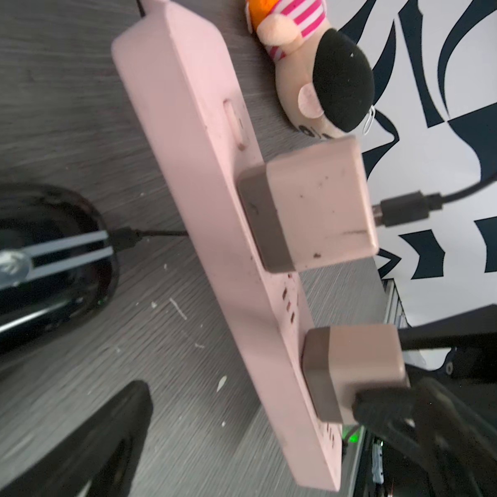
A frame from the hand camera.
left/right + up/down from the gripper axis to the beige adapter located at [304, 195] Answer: 0.9 cm to the right; 5.8 cm up
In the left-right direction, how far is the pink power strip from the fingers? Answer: 3.1 cm to the left
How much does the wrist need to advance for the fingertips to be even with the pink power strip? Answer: around 3.2 cm
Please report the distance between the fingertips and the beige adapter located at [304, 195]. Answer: around 6.5 cm
